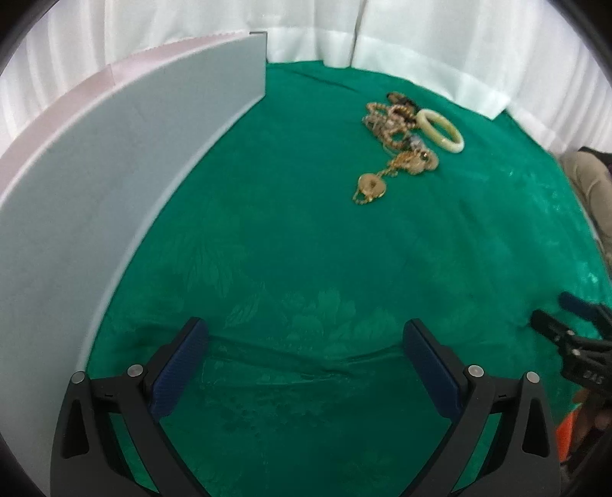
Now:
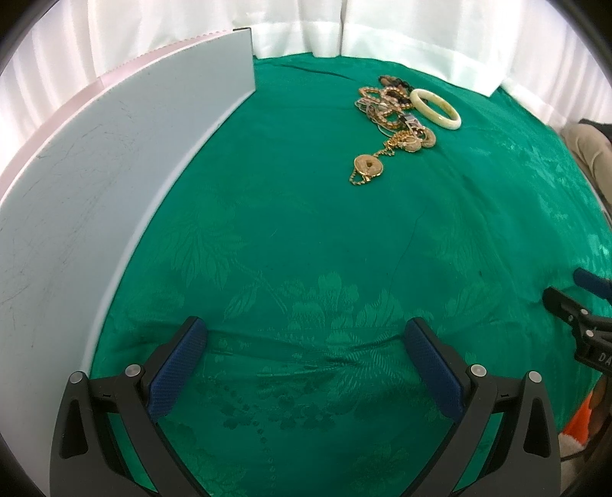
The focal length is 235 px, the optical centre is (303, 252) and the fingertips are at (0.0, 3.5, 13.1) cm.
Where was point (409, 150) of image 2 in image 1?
[411, 172]
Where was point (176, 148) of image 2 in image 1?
[183, 150]
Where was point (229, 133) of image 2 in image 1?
[236, 139]
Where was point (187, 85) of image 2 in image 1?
[201, 87]
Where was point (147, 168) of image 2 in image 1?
[154, 169]
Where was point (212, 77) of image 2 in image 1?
[225, 80]
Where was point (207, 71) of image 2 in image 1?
[221, 74]
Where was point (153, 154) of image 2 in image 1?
[160, 155]
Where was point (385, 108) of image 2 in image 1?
[391, 126]
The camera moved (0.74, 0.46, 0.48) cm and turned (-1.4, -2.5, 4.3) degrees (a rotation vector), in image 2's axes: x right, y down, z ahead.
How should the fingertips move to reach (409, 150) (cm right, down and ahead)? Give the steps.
Same point in image 1: (411, 172)
Lens distortion: too large to triangulate
Depth ≈ 18.6 cm
Right of the camera ≈ 9.7 cm
Down from the camera ≈ -9.4 cm
Offset = (right, down, depth) - fingertips = (9.7, -9.4, 18.6) - (0.0, 3.5, 13.1) = (9.7, -12.9, 5.5) cm
If I closed now, would that point be between the fingertips? no
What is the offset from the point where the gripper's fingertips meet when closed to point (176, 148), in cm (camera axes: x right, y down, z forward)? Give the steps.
Same point in image 1: (183, 150)
Lens distortion: too large to triangulate
Depth ≈ 16.1 cm
Right of the camera ≈ -10.6 cm
Down from the camera ≈ -8.7 cm
Offset = (right, down, depth) - fingertips = (-10.6, -8.7, 16.1) - (0.0, 3.5, 13.1) = (-10.6, -12.2, 3.0) cm
If I closed now, would that point be between the fingertips? no
